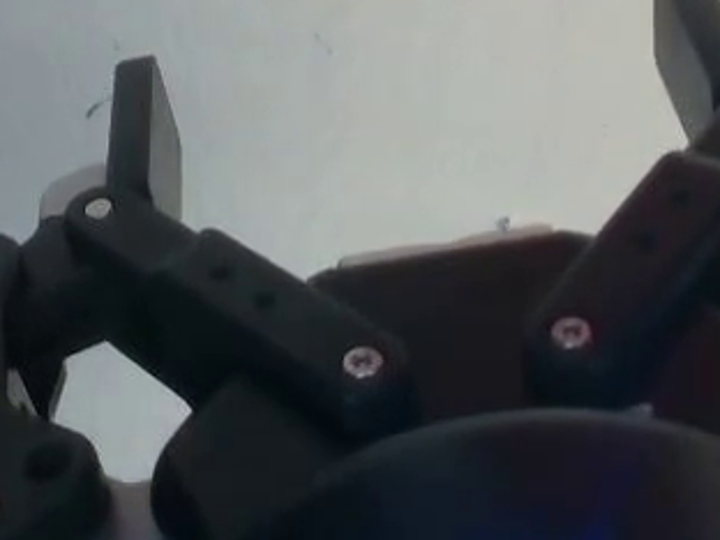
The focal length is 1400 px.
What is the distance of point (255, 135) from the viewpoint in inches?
19.13

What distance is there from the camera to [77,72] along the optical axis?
46.0cm

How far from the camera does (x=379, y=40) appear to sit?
462mm

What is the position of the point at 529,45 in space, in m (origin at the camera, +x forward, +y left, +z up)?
(0.469, -0.056, 0.074)

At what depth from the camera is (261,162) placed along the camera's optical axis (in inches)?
19.50

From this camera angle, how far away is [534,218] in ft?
1.726

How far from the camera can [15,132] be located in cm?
47.6

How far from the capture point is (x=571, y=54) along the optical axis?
474 mm

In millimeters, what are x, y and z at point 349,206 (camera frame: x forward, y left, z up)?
(514, 4, 23)

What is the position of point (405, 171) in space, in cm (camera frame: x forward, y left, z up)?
(50.4, -1.6, 3.5)

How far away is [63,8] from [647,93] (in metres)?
0.199

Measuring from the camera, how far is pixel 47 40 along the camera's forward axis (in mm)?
450

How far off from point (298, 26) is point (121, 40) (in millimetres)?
58

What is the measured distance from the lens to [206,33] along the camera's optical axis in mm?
454
